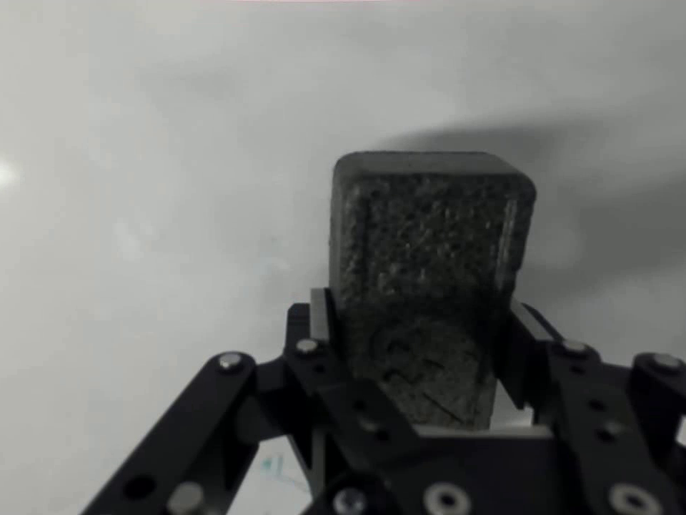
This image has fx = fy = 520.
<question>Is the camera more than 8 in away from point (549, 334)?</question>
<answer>no</answer>
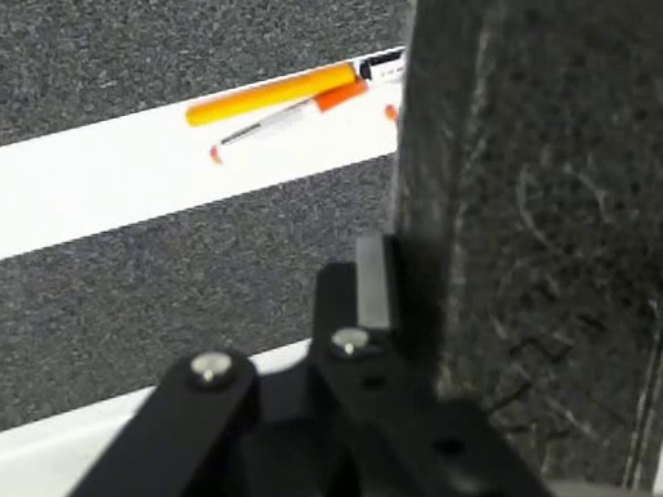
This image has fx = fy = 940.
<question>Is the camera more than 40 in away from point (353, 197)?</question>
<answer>yes</answer>
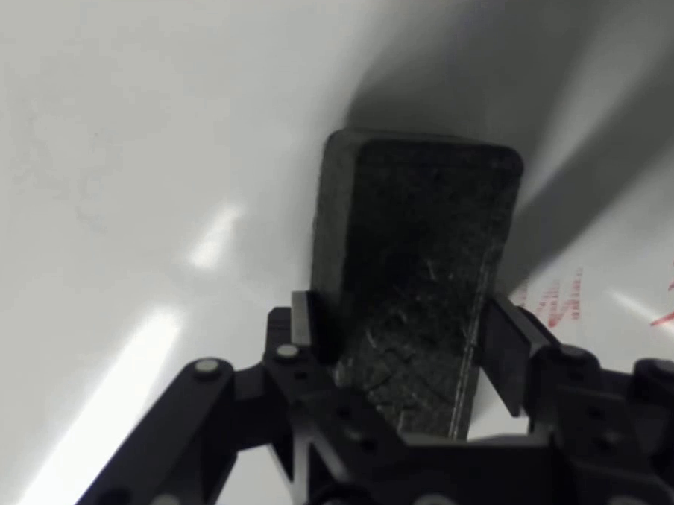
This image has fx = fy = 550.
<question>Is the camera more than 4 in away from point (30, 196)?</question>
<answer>yes</answer>
